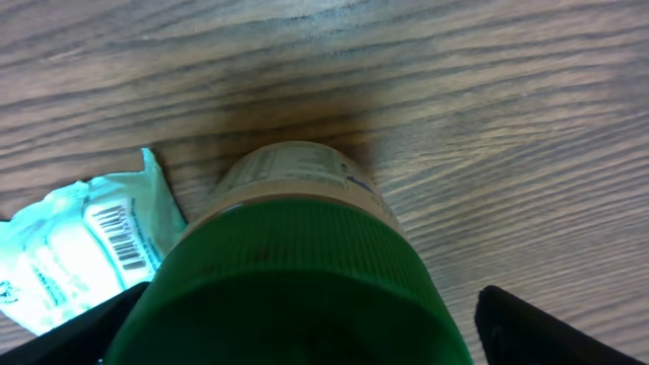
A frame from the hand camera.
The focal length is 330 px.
### Quick one: in the image, is the dark green ribbed cap seen at (x=291, y=285) right of the barcode seen at (x=112, y=218) or left of it?
A) right
B) left
A) right

### Would a leftward move of the gripper carry it away from the teal packet seen at (x=86, y=243)?
A) Yes
B) No
B) No

### Would you say the teal packet seen at (x=86, y=243) is farther from the viewer than the dark green ribbed cap seen at (x=291, y=285), or closer to the viewer?
A) closer
B) farther
B) farther

### If the gripper travels 0.01 m the way it's pointing, do its fingertips pass the point level with the barcode seen at (x=112, y=218)?
A) No
B) Yes
A) No

